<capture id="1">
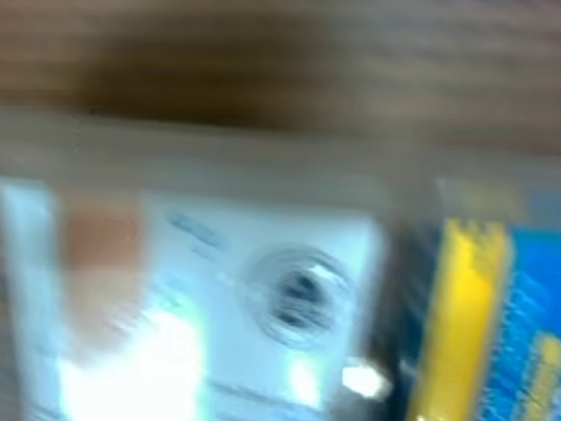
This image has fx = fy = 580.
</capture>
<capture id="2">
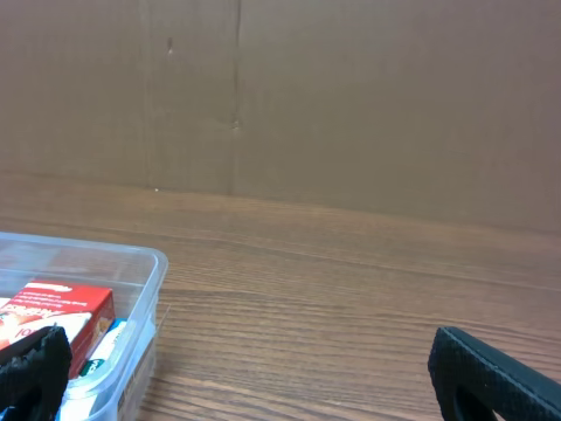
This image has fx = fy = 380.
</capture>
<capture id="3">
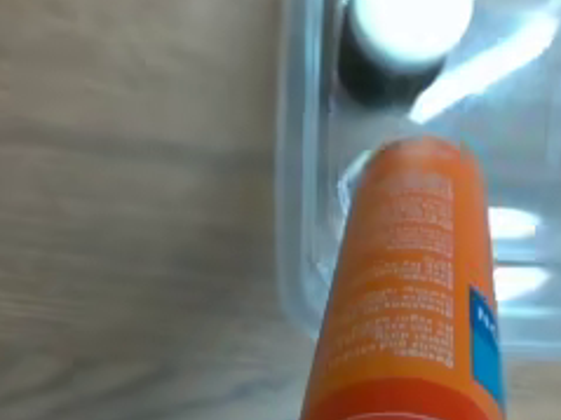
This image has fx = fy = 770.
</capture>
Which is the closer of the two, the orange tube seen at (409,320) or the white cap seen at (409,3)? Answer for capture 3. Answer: orange tube
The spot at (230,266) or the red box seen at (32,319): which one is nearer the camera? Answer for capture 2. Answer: red box seen at (32,319)
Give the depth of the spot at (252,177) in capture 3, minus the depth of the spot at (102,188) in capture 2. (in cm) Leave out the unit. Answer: -30.9
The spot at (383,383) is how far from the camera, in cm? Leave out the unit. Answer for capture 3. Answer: 8.9
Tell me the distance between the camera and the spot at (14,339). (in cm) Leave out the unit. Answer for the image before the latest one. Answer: 22.8
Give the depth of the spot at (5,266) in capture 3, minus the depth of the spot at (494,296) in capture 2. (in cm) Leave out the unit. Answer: -13.9
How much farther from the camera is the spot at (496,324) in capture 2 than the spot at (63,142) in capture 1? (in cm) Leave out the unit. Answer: 25.4
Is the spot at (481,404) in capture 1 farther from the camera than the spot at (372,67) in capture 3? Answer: no
